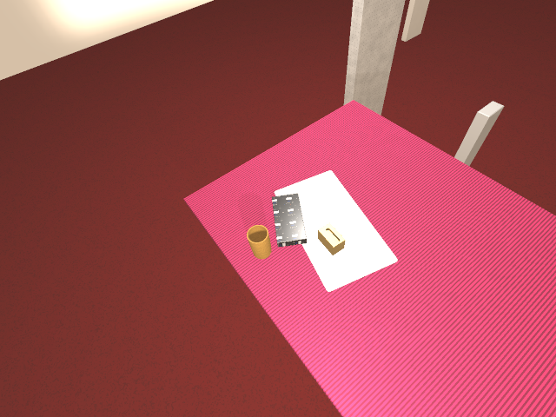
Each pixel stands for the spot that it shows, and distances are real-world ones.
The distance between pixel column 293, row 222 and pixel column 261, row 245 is 16.9 centimetres.
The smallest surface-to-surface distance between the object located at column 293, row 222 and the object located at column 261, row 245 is 2.1 centimetres.
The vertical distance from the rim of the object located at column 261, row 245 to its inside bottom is 10.6 centimetres.
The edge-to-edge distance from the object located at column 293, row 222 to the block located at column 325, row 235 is 4.1 centimetres.
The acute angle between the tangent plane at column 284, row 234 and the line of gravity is 90 deg.
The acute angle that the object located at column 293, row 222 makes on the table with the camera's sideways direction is 84 deg.
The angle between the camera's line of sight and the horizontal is 53 deg.
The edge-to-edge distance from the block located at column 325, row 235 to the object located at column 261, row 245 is 16.3 centimetres.
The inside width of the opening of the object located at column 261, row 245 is 6.2 centimetres.
